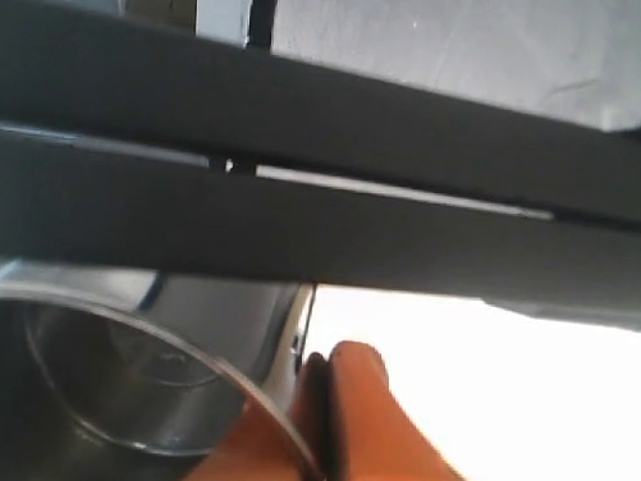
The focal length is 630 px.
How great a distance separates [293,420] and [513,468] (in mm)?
298

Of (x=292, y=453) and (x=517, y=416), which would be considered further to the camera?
(x=517, y=416)

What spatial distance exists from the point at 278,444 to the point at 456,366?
0.342m

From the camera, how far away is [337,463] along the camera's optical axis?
8.4 cm

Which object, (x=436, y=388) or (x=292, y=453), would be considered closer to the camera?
(x=292, y=453)

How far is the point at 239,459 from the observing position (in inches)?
3.07

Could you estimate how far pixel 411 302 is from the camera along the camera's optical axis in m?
0.464

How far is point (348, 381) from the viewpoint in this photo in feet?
0.324

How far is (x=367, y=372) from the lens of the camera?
102mm

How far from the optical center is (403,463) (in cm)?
7.8

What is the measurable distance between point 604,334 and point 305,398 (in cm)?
24.2

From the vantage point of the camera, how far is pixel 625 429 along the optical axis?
28.2cm

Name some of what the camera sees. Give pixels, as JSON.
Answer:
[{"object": "steel mug", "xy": [87, 456]}]

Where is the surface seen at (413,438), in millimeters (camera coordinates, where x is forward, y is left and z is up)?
(84, -12, -26)

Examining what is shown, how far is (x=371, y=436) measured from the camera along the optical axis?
8.4 cm

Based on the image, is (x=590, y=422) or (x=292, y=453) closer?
(x=292, y=453)

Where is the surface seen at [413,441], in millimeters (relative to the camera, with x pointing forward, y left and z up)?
(83, -12, -26)
